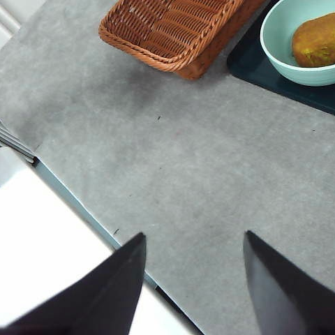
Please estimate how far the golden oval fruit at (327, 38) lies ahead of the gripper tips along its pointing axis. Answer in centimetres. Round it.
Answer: That'd be 24 centimetres.
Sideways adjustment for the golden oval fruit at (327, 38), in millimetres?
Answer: Looks like 134 millimetres to the right.
